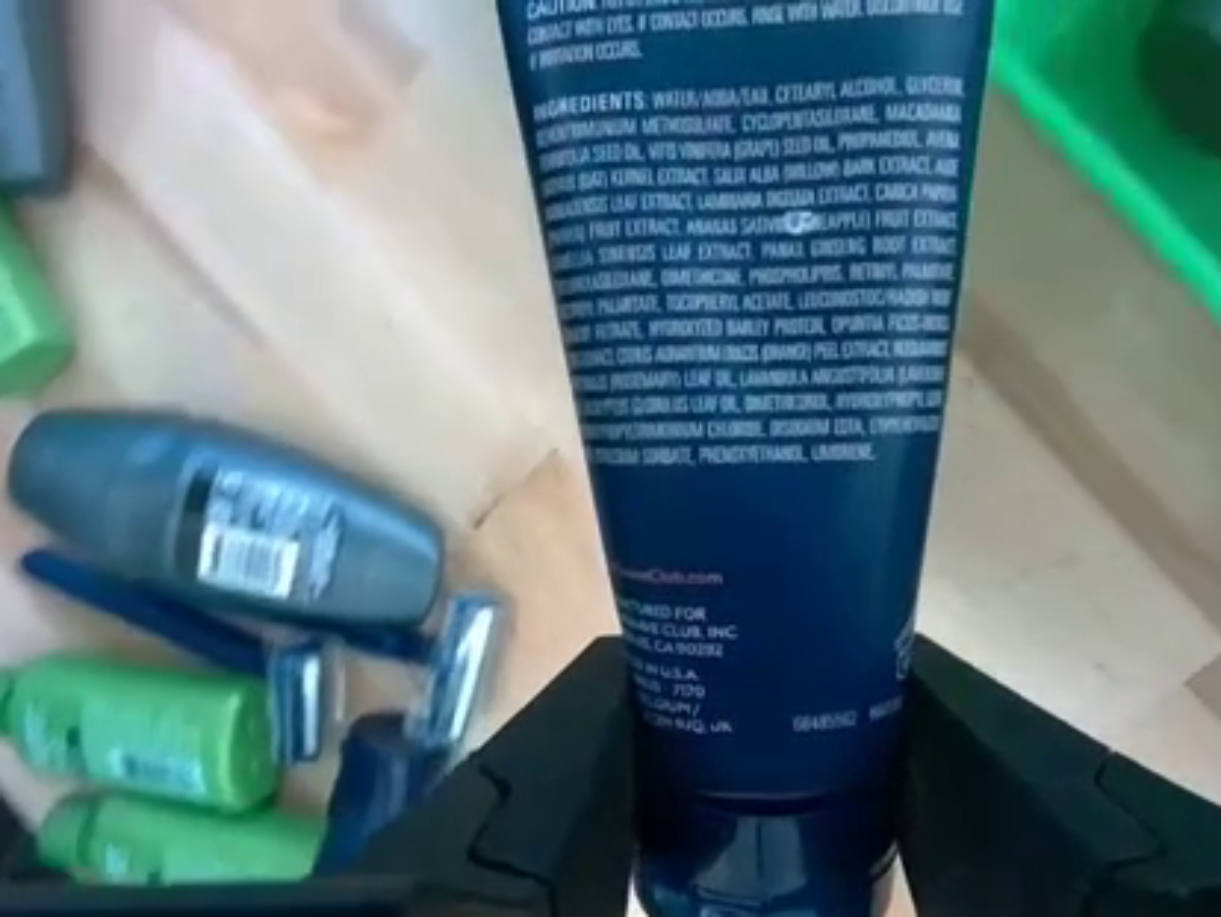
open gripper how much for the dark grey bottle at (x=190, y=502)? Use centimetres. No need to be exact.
4 cm
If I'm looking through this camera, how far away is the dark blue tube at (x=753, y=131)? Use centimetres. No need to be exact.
7 cm
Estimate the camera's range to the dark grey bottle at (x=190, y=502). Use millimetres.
239 mm
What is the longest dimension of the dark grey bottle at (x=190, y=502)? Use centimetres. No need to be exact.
11 cm
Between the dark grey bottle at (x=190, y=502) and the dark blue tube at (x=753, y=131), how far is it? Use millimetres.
214 mm
